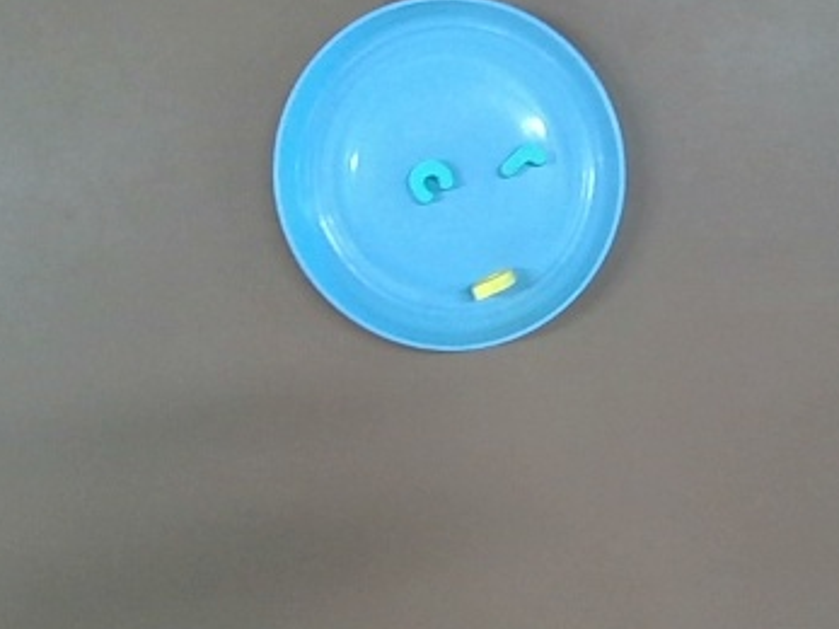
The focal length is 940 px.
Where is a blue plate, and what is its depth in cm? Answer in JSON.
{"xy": [346, 216], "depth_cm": 54.4}
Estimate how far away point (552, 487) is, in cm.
57.9
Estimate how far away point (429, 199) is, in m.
0.544
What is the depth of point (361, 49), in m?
0.525
